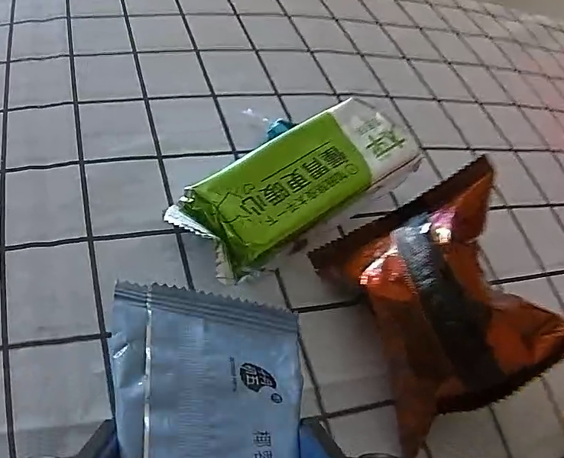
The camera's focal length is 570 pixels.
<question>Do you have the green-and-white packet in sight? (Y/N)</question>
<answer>Y</answer>
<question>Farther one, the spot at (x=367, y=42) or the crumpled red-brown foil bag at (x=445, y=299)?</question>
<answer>the spot at (x=367, y=42)</answer>
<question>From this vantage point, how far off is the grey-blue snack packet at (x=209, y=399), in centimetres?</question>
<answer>around 14.5 cm</answer>
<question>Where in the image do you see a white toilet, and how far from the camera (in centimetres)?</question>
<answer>no white toilet visible</answer>
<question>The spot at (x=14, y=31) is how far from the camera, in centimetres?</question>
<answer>around 32.7 cm</answer>
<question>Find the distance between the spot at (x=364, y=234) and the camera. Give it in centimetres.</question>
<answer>around 24.1 cm</answer>
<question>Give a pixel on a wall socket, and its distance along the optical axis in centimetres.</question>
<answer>not in the image</answer>
